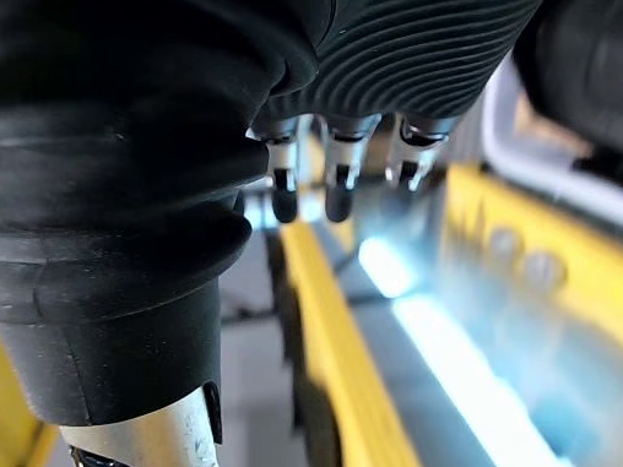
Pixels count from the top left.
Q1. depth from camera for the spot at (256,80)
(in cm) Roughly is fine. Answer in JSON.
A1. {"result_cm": 7}

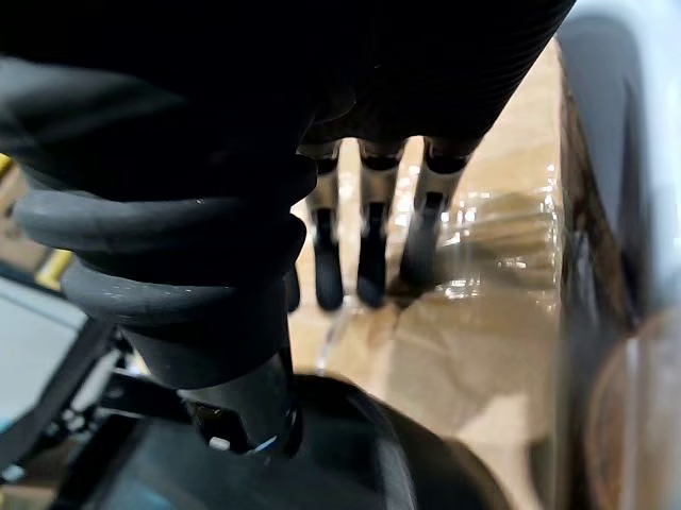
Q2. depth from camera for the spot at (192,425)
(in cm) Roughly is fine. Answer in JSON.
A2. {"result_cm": 12}

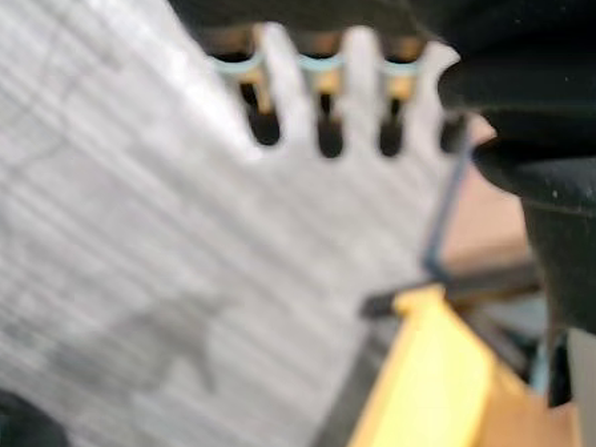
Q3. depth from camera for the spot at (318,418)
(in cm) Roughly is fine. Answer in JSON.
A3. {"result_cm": 64}

